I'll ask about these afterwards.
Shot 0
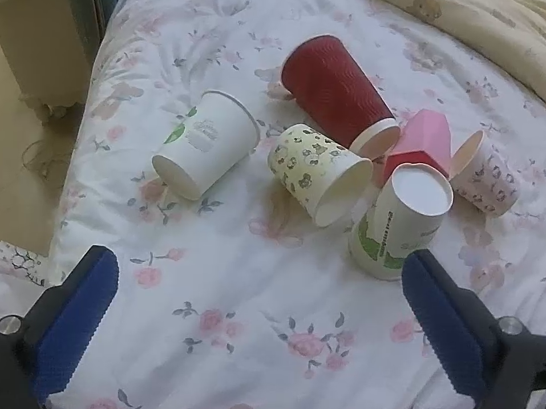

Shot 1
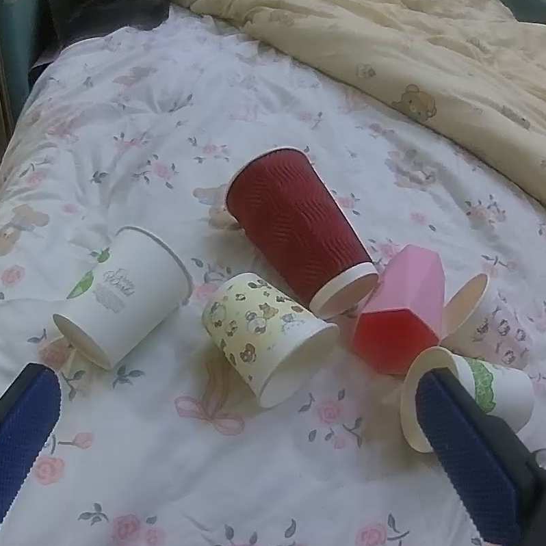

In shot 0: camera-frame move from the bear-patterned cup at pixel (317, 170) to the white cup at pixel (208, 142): 8.6 centimetres to the left, 2.2 centimetres up and 1.7 centimetres forward
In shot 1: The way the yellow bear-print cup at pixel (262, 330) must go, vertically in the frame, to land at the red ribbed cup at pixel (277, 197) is up.
